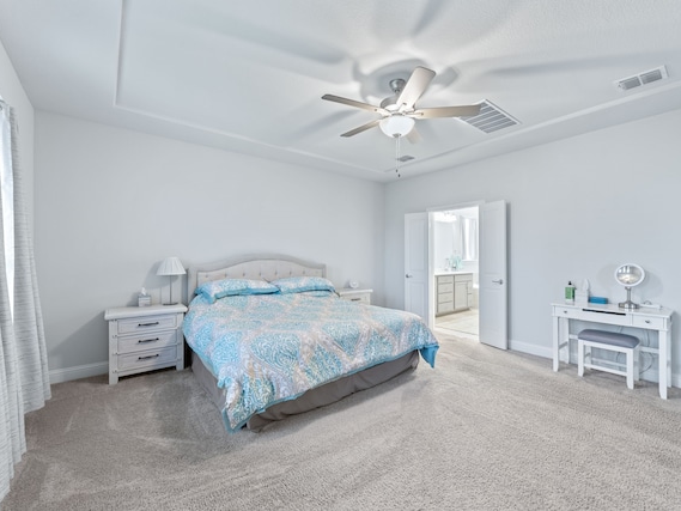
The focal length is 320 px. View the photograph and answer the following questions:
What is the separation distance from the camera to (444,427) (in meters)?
2.37

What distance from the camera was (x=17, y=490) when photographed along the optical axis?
183 cm

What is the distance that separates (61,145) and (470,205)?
196 inches

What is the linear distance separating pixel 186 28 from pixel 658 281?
183 inches

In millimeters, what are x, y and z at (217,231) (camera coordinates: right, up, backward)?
(-1630, 318, -4404)

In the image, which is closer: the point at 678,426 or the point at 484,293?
the point at 678,426

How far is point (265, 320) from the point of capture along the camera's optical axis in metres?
3.07

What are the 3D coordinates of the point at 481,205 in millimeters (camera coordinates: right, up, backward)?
(2049, 725, -4571)

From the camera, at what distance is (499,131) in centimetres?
358

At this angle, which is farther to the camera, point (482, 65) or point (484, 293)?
point (484, 293)

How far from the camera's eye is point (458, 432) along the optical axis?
7.54ft

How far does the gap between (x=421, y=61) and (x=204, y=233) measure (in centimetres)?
327

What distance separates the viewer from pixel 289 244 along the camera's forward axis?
5.02 metres

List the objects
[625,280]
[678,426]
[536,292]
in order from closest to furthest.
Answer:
[678,426], [625,280], [536,292]

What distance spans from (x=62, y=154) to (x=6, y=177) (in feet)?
4.44

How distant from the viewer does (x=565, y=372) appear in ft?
11.1

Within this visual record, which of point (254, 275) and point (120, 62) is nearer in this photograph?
point (120, 62)

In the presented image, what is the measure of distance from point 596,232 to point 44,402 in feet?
18.3

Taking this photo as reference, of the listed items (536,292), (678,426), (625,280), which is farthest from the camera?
(536,292)

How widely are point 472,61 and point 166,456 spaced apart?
3.42 m

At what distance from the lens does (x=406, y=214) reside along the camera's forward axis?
5.65 metres

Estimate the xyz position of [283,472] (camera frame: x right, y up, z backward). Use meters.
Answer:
(-0.34, -1.29, -1.95)

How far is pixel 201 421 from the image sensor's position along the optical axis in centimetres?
254
